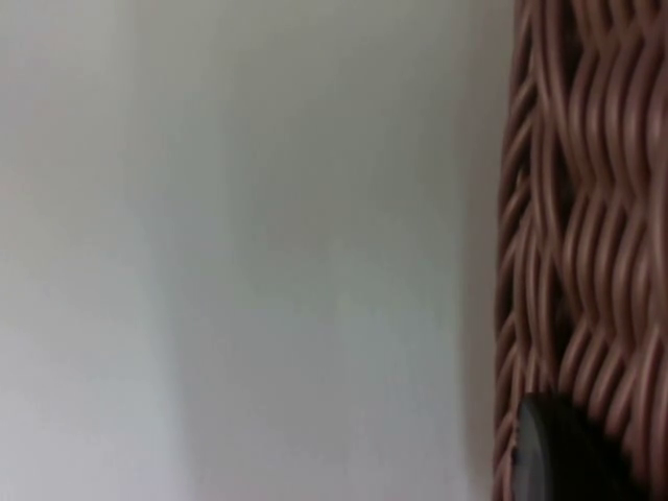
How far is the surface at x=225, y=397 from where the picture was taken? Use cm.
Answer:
Roughly 19.4 centimeters.
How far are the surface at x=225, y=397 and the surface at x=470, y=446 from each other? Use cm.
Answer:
Roughly 9.0 centimeters.
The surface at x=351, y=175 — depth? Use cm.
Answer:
Roughly 19.8 centimeters.
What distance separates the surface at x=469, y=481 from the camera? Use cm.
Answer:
Roughly 22.8 centimeters.
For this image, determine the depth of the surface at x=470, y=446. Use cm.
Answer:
Roughly 22.6 centimeters.
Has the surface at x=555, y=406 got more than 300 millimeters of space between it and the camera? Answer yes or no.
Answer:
No.
